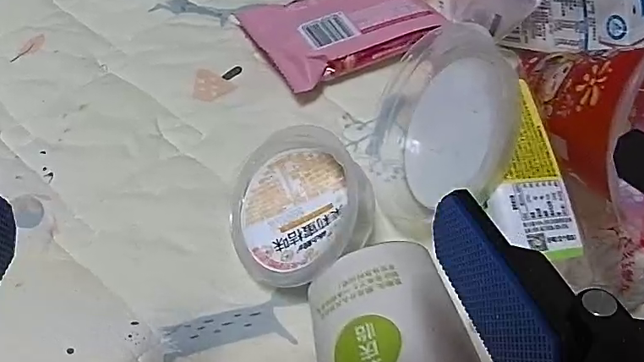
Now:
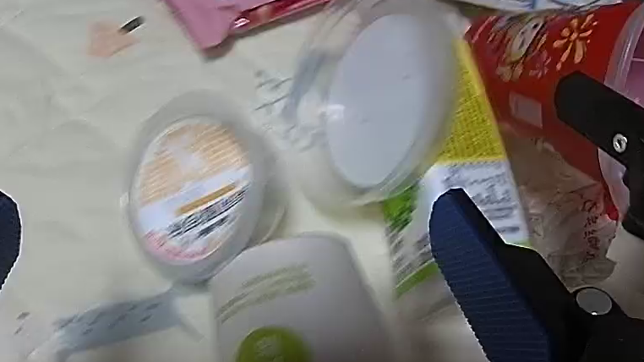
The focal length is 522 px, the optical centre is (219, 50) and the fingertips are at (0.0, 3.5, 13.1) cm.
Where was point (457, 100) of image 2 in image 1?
[518, 130]
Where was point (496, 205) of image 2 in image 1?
[553, 217]
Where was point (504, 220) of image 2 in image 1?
[559, 230]
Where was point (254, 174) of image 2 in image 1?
[349, 195]
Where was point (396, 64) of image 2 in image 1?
[466, 103]
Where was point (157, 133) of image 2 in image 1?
[263, 162]
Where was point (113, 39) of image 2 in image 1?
[215, 85]
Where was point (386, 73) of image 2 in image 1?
[457, 110]
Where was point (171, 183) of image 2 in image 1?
[275, 206]
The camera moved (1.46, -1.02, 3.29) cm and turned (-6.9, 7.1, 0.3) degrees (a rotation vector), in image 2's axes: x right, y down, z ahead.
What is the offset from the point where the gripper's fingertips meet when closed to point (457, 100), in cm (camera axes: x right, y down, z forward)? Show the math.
In image 1: (518, 130)
Lens distortion: too large to triangulate
Estimated depth ≈ 18.9 cm
Right of the camera ≈ 9.3 cm
Down from the camera ≈ 2.0 cm
From the fingertips = (right, down, depth) − fingertips = (9.3, 2.0, 18.9) − (0.0, 3.5, 13.1) = (9.3, -1.5, 5.8) cm
Between the fingers? no
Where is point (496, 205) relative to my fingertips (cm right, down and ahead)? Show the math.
In image 1: (553, 217)
Lens distortion: too large to triangulate
Estimated depth ≈ 16.1 cm
Right of the camera ≈ 9.9 cm
Down from the camera ≈ 5.5 cm
From the fingertips = (right, down, depth) − fingertips = (9.9, 5.5, 16.1) − (0.0, 3.5, 13.1) = (9.9, 2.0, 3.0) cm
Between the fingers? no
